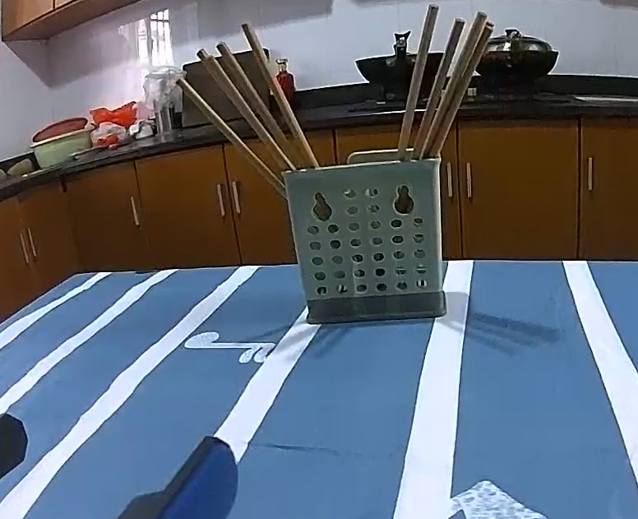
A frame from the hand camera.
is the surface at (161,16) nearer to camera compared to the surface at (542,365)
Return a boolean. false
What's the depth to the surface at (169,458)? approx. 30.5 cm
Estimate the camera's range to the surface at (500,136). approx. 141.6 cm
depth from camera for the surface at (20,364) approx. 47.1 cm
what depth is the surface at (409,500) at approx. 24.0 cm
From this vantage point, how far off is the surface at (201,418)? approx. 34.4 cm
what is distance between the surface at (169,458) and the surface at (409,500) approx. 16.0 cm
